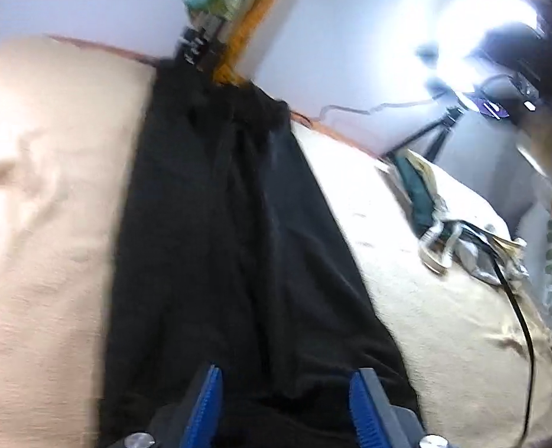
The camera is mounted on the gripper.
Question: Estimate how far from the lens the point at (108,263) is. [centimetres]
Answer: approx. 19.4 centimetres

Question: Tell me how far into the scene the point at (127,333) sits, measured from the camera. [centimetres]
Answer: approx. 16.0 centimetres

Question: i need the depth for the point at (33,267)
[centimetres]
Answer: approx. 16.5 centimetres

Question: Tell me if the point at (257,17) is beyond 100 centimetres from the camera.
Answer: no

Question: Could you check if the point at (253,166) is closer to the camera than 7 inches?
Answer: no

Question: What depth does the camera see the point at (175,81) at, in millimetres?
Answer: approx. 443 millimetres

